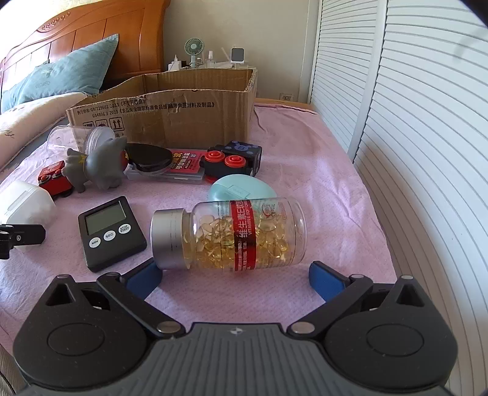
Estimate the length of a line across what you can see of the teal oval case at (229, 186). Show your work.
Real size ≈ 5.1 cm
Edges: (209, 188), (268, 185)
Size in the image = √((268 − 209)² + (188 − 185)²) = 59 px
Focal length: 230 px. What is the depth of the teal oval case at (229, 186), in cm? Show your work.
Depth = focal length × real size ÷ size in the image = 230 × 5.1 ÷ 59 = 19.9 cm
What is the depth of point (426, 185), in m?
0.299
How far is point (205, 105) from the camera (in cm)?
22.8
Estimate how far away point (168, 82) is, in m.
0.424
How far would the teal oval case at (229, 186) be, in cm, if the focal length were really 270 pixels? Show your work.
Depth = focal length × real size ÷ size in the image = 270 × 5.1 ÷ 59 = 23.3 cm
